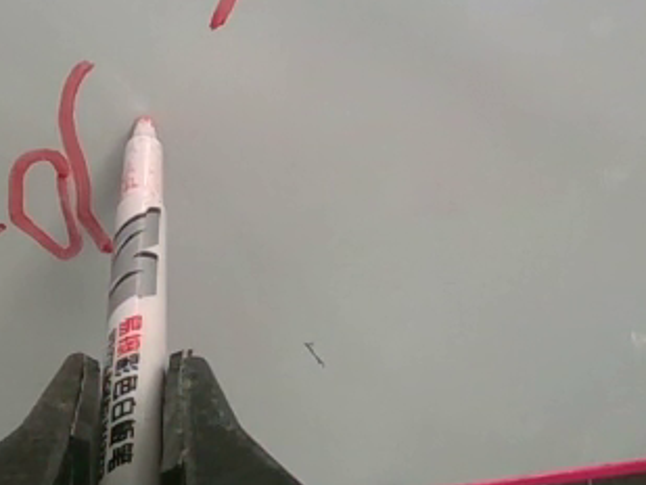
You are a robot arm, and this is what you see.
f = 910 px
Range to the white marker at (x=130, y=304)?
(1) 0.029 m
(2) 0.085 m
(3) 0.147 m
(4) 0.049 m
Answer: (3)
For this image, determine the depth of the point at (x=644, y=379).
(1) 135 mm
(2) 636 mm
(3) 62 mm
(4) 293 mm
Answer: (4)
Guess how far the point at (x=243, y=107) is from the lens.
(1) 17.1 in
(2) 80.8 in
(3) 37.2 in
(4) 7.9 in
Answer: (4)
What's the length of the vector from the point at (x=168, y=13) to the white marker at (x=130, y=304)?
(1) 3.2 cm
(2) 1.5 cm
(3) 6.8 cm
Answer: (3)
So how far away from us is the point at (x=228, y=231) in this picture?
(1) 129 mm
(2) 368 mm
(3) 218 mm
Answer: (3)
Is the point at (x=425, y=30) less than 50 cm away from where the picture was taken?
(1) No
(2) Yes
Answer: (2)
